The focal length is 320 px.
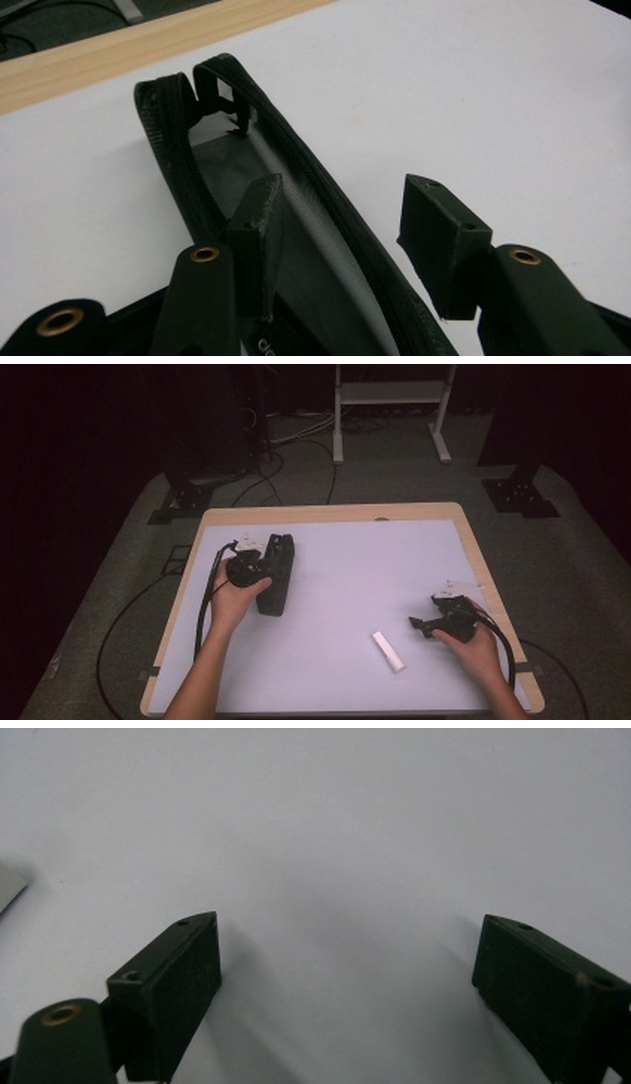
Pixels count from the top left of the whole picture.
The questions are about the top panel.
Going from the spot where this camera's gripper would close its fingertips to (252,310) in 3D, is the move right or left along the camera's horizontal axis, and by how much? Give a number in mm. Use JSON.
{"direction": "left", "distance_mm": 24}

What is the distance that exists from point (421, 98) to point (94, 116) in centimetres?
25.6

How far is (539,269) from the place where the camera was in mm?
64

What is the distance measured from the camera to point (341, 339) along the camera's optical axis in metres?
0.163

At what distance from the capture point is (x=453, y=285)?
77 mm

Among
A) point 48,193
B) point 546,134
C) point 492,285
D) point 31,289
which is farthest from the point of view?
point 546,134

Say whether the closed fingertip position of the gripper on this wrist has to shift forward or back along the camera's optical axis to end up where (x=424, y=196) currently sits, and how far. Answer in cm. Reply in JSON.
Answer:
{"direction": "back", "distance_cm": 2.5}

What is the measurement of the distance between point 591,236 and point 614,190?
52mm

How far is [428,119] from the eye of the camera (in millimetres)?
259

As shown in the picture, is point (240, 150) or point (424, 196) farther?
point (240, 150)

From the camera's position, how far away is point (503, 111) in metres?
0.270

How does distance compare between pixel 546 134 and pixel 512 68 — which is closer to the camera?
pixel 546 134

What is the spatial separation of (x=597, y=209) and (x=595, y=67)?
7.08 inches

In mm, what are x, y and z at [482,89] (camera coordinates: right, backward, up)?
(147, -283, 78)

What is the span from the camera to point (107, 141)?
225 millimetres

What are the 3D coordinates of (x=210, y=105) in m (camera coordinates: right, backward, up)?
(-0.067, -0.206, 0.046)

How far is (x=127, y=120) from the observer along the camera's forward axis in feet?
0.776

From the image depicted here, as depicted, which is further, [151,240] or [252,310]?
[151,240]

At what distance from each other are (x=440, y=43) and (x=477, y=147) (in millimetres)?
131

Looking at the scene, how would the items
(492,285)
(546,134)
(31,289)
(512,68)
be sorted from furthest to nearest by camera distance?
(512,68), (546,134), (31,289), (492,285)

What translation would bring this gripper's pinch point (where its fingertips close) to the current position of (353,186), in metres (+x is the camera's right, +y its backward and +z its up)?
(0.016, -0.106, 0.002)

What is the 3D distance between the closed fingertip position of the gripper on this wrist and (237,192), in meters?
0.110

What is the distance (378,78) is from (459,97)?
71 millimetres

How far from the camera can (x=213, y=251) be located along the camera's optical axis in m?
0.069

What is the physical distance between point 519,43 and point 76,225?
1.351ft

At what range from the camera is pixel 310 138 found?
240 millimetres

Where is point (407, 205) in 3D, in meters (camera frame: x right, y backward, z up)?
(0.029, -0.102, -0.009)
